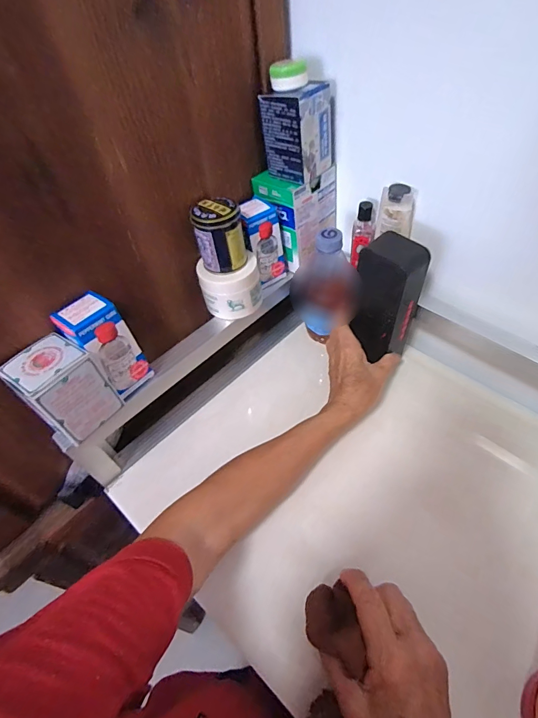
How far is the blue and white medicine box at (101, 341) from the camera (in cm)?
37.5
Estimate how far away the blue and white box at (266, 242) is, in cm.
47.3
